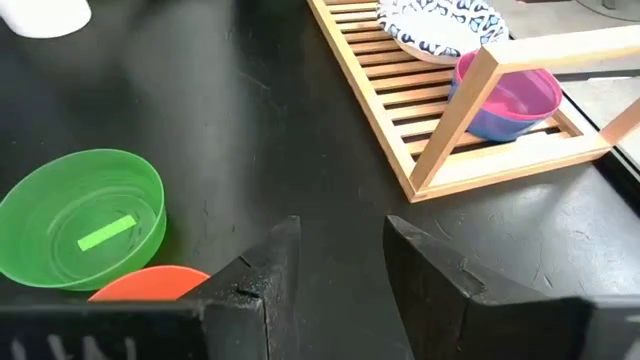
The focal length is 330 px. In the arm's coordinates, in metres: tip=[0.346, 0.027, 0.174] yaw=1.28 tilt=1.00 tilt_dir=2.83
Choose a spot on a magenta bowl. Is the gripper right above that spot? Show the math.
Magenta bowl: at (512, 95)
Where the gripper would land: (323, 342)
Error right in the image ≈ 0.235 m
Error up in the image ≈ 0.279 m
Image right, in the arm's axes = (cos(yaw), sin(yaw)) = (cos(1.28), sin(1.28)) = (0.287, 0.958)
Image up, in the arm's axes = (-sin(yaw), cos(yaw)) = (-0.958, 0.287)
Move = error right × image right + error up × image up = 0.235 × (0.287, 0.958) + 0.279 × (-0.958, 0.287) = (-0.200, 0.305) m
Target = tip + move = (0.346, 0.027) + (-0.200, 0.305) = (0.146, 0.332) m
Distance to move = √((-0.200)² + 0.305²) = 0.365 m
Lined up (within 0.02 m)? 0.365 ≥ 0.02, so no
